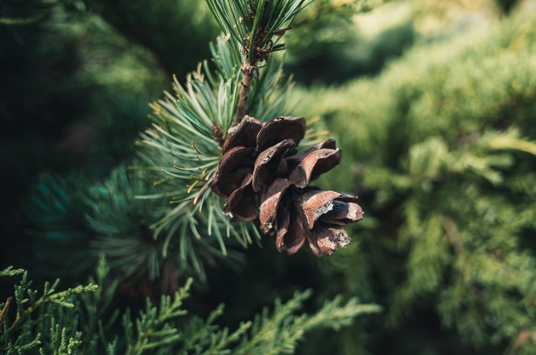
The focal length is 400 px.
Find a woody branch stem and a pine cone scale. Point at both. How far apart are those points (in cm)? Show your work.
Woody branch stem: at (244, 90), depth ≈ 14.1 cm
Pine cone scale: at (281, 131), depth ≈ 14.0 cm
Gap across the image ≈ 1.9 cm
Depth gap = 14.1 - 14.0 = 0.1 cm
Distance = √(gap across the image² + depth gap²) = √(1.9² + 0.1²) = 1.9 cm
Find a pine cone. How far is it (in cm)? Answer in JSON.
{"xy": [283, 185], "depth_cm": 13.5}
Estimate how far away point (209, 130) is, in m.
0.15
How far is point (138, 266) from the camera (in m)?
0.19
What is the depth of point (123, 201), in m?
0.18
